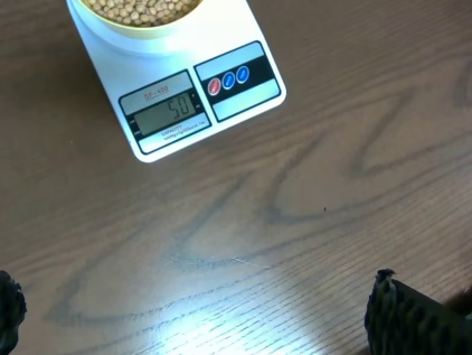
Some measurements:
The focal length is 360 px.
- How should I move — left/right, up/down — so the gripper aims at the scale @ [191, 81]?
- You'd go 0.6 centimetres to the left and 0.1 centimetres up.
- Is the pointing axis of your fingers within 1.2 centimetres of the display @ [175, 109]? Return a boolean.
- false
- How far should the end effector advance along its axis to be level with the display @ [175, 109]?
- 24.2 centimetres forward.
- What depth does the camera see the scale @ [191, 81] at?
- Close to 32.4 centimetres.
